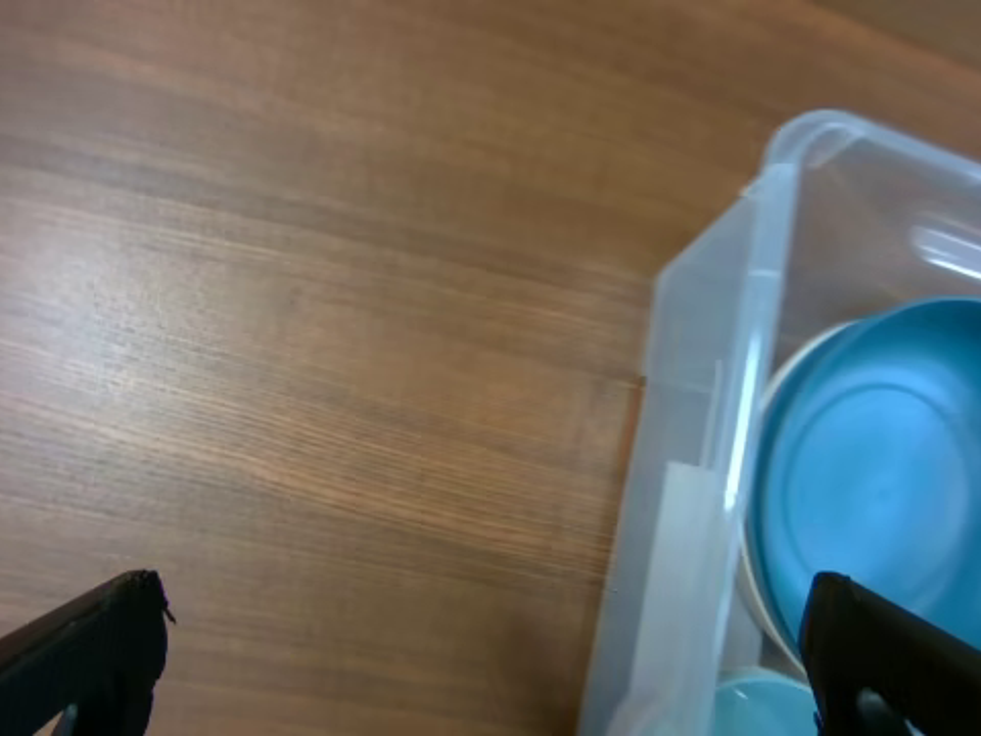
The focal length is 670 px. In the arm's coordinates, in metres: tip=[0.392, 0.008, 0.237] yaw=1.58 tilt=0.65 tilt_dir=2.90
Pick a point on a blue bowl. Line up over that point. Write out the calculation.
Blue bowl: at (943, 479)
Going straight down, the gripper lands at: (393, 516)
Error right in the picture ≈ 0.296 m
Error up in the picture ≈ 0.021 m
Picture right, in the arm's axes = (cos(yaw), sin(yaw)) = (cos(1.58), sin(1.58)) = (-0.009, 1.000)
Picture up, in the arm's axes = (-sin(yaw), cos(yaw)) = (-1.000, -0.009)
Move = error right · picture right + error up · picture up = 0.296 · (-0.009, 1.000) + 0.021 · (-1.000, -0.009) = (-0.024, 0.296) m
Target = tip + move = (0.392, 0.008) + (-0.024, 0.296) = (0.368, 0.304) m
Length of the move = √((-0.024)² + 0.296²) = 0.297 m
Lined up before moving (within 0.02 m)? 0.297 ≥ 0.02, so no
